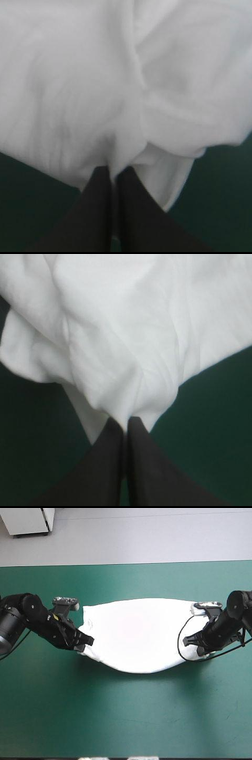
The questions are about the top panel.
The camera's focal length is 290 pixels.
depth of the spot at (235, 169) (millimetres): 205
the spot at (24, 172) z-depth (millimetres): 235
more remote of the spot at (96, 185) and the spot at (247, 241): spot at (247, 241)
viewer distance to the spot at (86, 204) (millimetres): 89
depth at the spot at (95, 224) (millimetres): 79
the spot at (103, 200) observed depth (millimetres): 92
